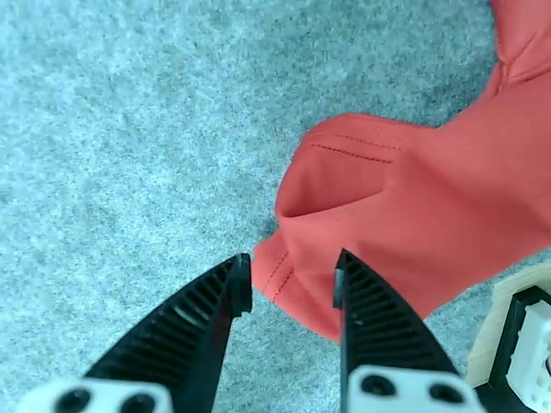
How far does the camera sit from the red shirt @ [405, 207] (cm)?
The camera is 18.6cm from the red shirt @ [405, 207].
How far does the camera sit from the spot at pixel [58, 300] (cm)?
The camera is 21.3cm from the spot at pixel [58, 300].
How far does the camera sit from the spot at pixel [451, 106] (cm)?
The camera is 19.0cm from the spot at pixel [451, 106].
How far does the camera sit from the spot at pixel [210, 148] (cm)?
The camera is 19.0cm from the spot at pixel [210, 148].
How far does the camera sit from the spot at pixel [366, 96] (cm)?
The camera is 18.6cm from the spot at pixel [366, 96].
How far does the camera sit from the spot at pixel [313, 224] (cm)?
The camera is 18.5cm from the spot at pixel [313, 224].
